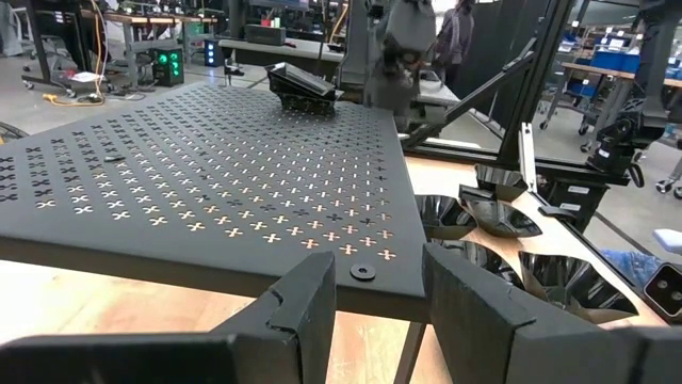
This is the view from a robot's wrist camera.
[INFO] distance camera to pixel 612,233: 232.1 cm
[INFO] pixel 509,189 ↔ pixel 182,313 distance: 58.0 cm
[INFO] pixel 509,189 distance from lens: 64.6 cm
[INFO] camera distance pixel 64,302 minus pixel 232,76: -96.7 cm
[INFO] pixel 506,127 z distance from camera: 75.1 cm
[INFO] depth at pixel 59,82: 356.8 cm
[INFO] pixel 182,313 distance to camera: 31.5 cm
